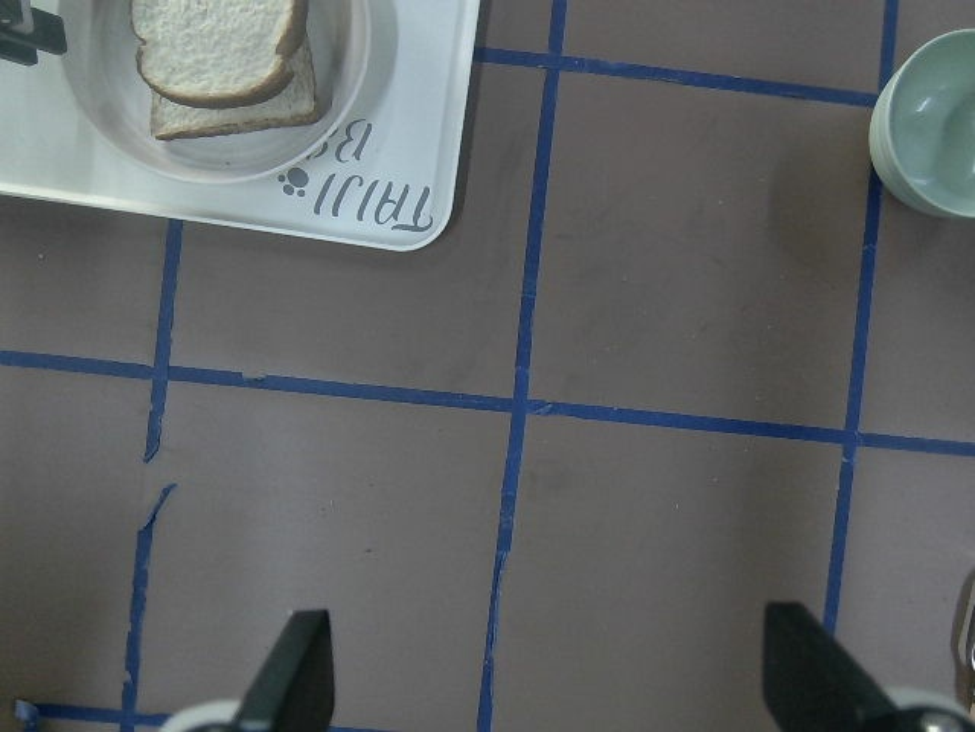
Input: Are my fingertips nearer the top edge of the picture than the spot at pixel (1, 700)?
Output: yes
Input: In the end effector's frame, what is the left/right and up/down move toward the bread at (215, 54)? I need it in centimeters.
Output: left by 18.3, up by 21.9
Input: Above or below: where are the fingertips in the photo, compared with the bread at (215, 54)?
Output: below
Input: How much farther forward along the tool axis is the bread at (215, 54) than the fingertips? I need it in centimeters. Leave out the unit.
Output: 30.3
